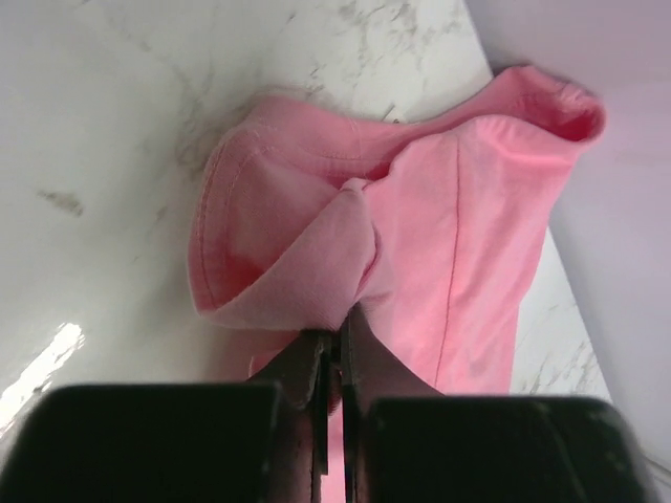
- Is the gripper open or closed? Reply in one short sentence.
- The gripper is closed.
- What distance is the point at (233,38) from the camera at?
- 0.130 meters.
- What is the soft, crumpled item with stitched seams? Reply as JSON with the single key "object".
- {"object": "cloth"}
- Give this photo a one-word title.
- Pinched
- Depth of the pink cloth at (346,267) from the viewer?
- 0.130 meters.
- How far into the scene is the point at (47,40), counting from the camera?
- 0.105 meters.
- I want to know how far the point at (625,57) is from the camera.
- 0.165 meters.
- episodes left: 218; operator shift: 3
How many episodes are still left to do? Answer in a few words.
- 218 episodes
